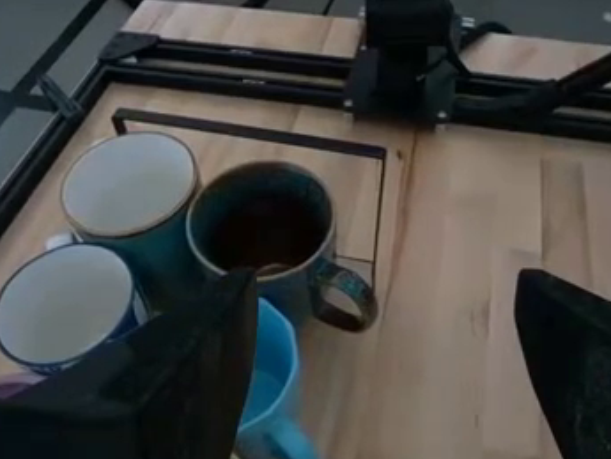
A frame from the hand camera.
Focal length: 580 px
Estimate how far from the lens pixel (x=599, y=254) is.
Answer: 54.9 centimetres
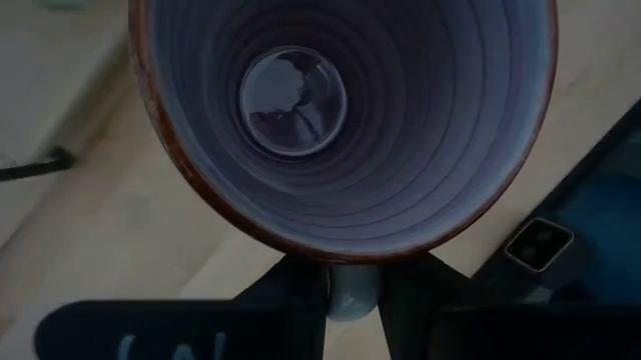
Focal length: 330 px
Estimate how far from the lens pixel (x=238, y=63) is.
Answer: 12.6 centimetres
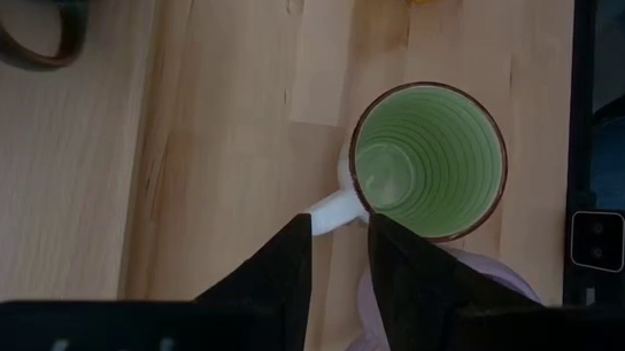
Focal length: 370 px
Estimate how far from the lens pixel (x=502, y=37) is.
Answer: 32.4 centimetres
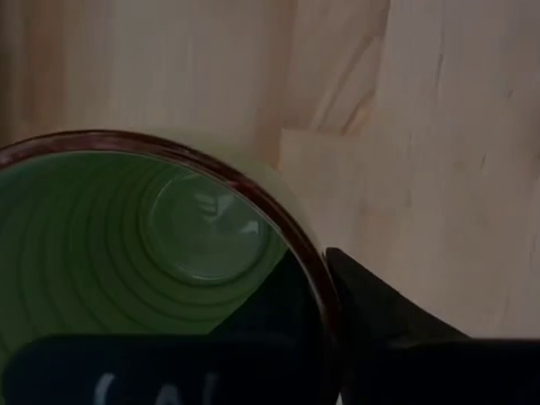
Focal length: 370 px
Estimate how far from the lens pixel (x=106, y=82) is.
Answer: 19.7 centimetres
